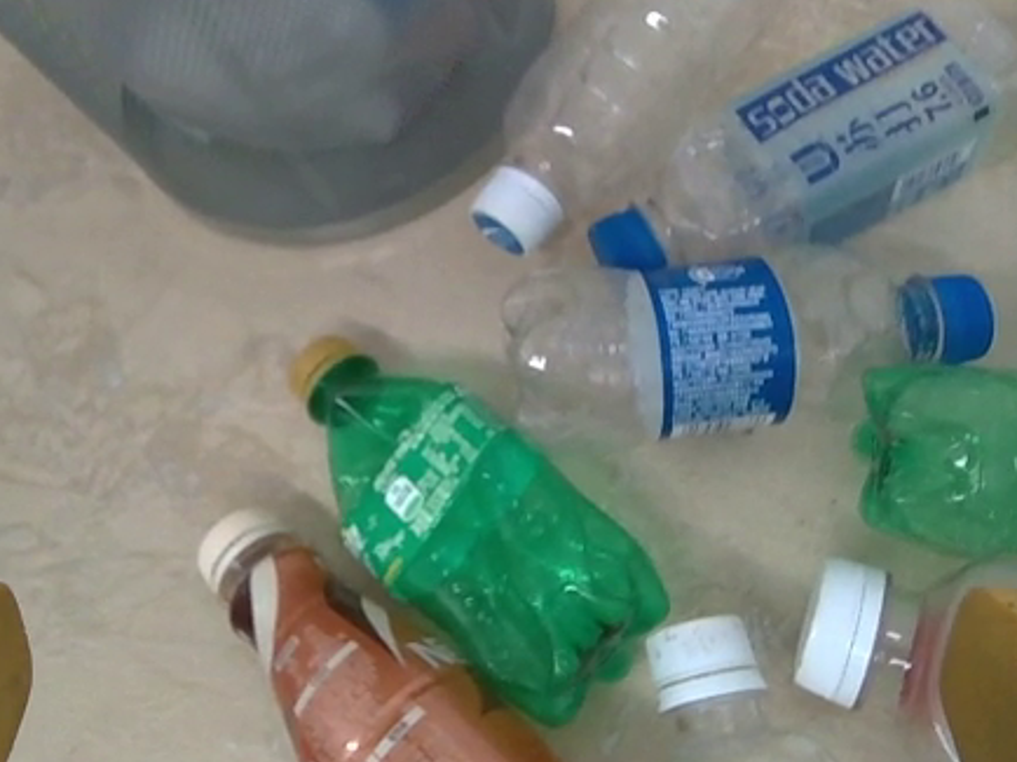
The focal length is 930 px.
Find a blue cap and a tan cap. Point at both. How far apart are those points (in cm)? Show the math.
Blue cap: at (947, 320), depth ≈ 29.7 cm
Tan cap: at (329, 350), depth ≈ 34.8 cm
Difference across the image ≈ 20.8 cm
Depth difference = 34.8 − 29.7 = 5.1 cm
Total distance = √(difference across the image² + depth difference²) = √(20.8² + 5.1²) = 21.4 cm
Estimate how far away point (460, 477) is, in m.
0.301
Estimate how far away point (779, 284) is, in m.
0.290
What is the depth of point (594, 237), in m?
0.341
